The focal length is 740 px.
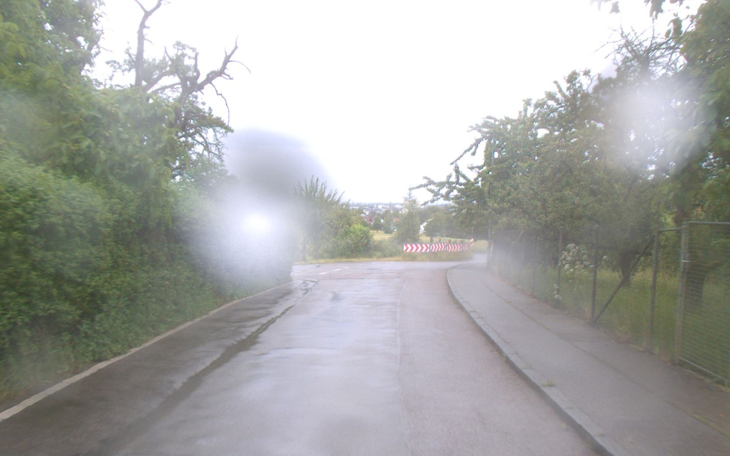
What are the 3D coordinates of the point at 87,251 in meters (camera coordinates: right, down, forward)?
(-2.84, 0.22, 7.50)

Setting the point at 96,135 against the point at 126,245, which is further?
the point at 126,245

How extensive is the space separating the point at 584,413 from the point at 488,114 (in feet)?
86.1

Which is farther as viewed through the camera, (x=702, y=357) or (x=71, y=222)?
(x=702, y=357)

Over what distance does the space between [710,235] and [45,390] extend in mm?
6799

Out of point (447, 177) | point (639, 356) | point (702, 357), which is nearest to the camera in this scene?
point (702, 357)

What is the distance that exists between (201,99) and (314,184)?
48.7 m

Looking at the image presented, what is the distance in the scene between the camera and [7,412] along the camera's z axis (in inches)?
238

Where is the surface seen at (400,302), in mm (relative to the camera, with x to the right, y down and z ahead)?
(801, 1574, 16455)

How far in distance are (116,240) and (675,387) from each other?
616cm

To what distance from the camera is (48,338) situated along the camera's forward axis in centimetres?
729

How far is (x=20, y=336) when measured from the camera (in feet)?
22.5

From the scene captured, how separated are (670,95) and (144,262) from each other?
7.72 m

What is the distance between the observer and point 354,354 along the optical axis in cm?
939

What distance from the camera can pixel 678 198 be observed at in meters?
8.57

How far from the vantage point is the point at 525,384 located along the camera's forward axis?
25.0 feet

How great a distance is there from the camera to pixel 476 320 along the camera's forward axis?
41.8 ft

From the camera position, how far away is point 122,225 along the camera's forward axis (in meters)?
8.56

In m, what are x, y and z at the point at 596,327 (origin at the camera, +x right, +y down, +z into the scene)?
(3.57, 1.46, 11.42)

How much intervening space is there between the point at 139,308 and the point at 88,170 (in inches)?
77.7

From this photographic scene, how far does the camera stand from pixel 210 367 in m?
8.15

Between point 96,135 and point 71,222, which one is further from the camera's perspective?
point 96,135

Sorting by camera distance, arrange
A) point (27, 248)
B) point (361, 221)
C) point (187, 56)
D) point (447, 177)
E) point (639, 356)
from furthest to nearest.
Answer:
point (361, 221) → point (447, 177) → point (187, 56) → point (639, 356) → point (27, 248)
